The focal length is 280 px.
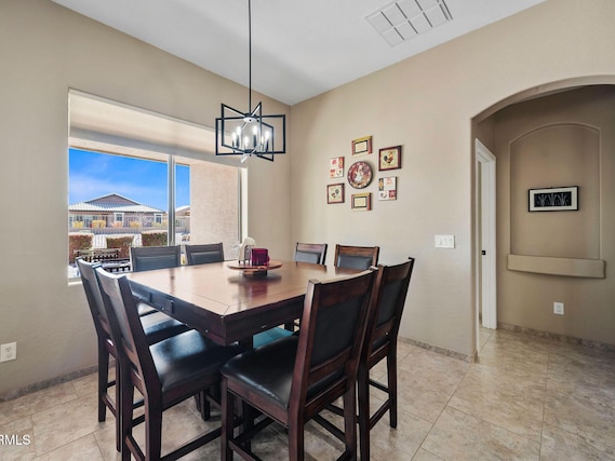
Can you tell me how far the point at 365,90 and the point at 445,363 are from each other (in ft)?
9.71

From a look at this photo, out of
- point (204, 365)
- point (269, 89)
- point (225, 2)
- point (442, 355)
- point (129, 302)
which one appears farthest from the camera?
point (269, 89)

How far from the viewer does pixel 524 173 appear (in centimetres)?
328

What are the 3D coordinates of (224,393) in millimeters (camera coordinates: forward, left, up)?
(1285, 386, -751)

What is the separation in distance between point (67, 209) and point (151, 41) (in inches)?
68.0

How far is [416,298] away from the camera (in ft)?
9.60

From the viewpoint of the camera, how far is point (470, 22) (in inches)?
96.8

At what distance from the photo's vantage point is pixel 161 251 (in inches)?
94.7

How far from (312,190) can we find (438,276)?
1876 millimetres

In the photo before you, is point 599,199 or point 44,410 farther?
point 599,199

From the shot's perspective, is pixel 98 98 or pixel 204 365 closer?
pixel 204 365

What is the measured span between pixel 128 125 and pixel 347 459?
3097 millimetres

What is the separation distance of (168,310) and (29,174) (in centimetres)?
169

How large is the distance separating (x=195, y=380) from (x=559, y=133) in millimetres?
4044

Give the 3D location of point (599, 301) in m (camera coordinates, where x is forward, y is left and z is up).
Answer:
(2.85, -2.84, -0.70)

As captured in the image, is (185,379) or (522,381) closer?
(185,379)

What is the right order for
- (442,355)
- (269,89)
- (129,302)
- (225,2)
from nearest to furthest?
(129,302)
(225,2)
(442,355)
(269,89)

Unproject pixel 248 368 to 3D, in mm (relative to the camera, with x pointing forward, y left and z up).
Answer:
(1252, 269, -618)

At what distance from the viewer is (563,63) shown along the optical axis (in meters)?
2.17

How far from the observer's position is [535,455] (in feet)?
5.02

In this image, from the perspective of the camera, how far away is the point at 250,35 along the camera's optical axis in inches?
97.1

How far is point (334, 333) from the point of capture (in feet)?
3.66

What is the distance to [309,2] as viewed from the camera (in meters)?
2.20
